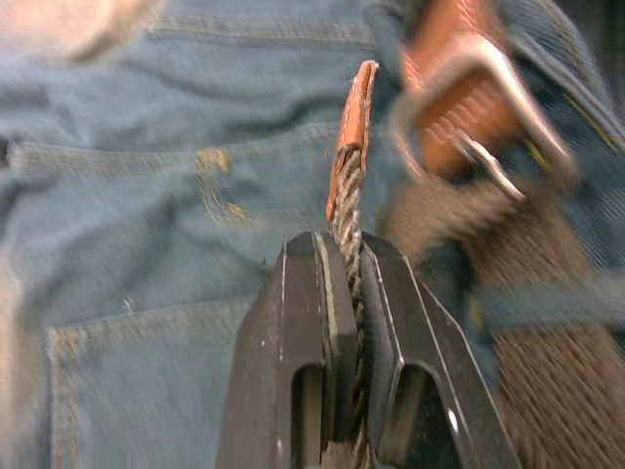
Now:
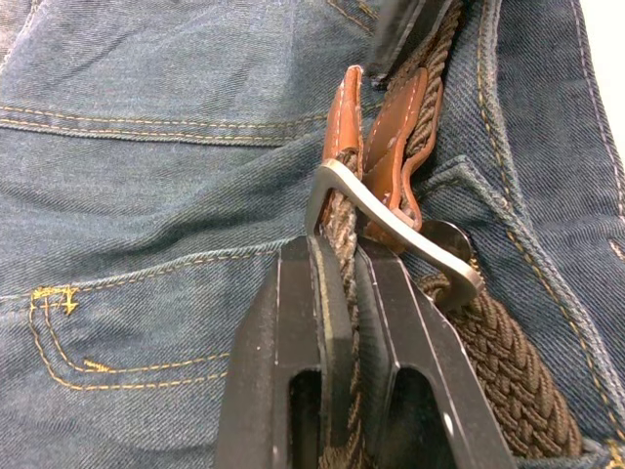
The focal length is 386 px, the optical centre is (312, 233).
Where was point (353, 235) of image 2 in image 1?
moved
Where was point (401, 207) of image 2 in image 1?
moved
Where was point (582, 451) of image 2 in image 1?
out of view
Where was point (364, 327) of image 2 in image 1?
on the gripper
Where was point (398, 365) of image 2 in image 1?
on the gripper
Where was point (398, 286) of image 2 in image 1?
on the gripper
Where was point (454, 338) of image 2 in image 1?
on the gripper
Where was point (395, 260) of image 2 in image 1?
on the gripper
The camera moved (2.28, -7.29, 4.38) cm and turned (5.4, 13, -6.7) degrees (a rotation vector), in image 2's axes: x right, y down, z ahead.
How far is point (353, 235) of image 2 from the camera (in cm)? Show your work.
In image 1: it moved, so can't triangulate
Depth by eye ~ 7.8 cm
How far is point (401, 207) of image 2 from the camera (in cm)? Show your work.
In image 1: it moved, so can't triangulate
Depth by eye ~ 8.3 cm
